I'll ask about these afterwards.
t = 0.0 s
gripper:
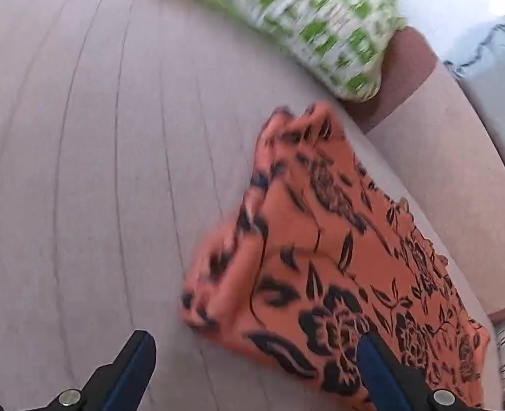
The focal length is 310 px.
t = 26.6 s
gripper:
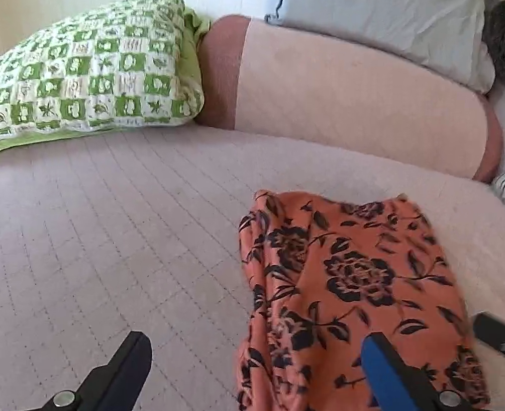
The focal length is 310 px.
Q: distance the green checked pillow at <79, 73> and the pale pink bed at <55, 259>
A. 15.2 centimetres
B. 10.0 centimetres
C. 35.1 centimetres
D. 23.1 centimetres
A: C
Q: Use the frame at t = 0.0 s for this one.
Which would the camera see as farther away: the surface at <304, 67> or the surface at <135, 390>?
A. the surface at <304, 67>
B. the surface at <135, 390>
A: A
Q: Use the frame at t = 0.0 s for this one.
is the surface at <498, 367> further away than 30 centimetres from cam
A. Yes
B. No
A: A
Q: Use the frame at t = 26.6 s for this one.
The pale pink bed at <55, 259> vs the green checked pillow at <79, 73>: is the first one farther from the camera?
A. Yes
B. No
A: B
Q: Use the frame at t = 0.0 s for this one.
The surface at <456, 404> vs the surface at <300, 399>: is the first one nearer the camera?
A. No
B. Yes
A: B
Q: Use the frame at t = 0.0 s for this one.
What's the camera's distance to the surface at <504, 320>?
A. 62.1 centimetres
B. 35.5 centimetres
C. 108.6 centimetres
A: A
